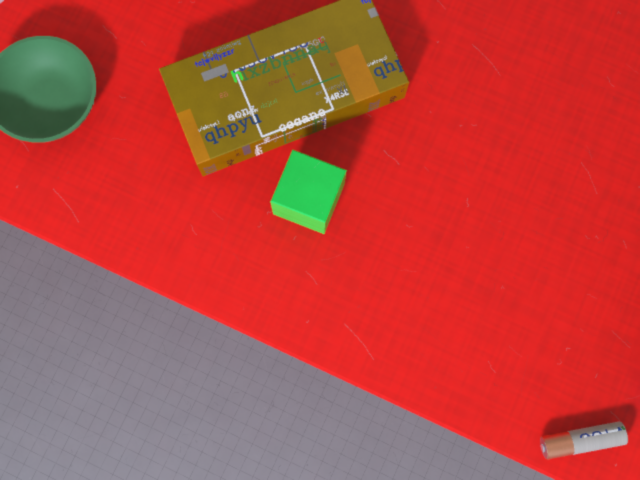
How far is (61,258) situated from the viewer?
129.3cm

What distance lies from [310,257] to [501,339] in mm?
172

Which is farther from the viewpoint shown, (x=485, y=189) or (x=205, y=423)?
(x=205, y=423)

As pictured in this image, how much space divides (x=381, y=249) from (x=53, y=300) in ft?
2.525

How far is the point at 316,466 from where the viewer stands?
1235mm

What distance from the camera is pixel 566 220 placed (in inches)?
27.00

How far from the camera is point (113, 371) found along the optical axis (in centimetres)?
126.0

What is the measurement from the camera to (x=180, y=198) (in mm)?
687

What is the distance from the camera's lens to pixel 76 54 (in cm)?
68.6

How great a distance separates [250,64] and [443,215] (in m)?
0.205

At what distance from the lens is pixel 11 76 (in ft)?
2.277

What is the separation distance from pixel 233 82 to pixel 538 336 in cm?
32.7

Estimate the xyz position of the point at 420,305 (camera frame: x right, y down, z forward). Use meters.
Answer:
(0.083, 0.054, 0.671)

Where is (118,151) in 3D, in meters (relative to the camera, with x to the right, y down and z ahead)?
(-0.173, -0.076, 0.694)

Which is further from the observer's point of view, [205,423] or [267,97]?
[205,423]

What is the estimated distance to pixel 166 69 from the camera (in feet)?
2.195

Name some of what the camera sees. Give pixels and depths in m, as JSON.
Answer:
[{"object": "block", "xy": [308, 191], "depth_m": 0.641}, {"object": "battery", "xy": [583, 440], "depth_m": 0.633}]
